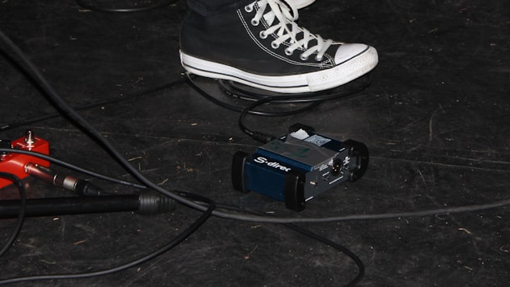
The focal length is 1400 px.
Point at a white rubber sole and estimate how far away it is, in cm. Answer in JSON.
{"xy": [287, 80], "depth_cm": 193.1}
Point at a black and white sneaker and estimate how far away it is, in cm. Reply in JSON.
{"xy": [270, 49], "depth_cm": 193.7}
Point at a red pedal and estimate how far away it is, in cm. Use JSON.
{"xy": [13, 160], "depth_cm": 173.1}
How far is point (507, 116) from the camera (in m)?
1.882
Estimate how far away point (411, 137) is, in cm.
184.1
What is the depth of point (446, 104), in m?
1.912
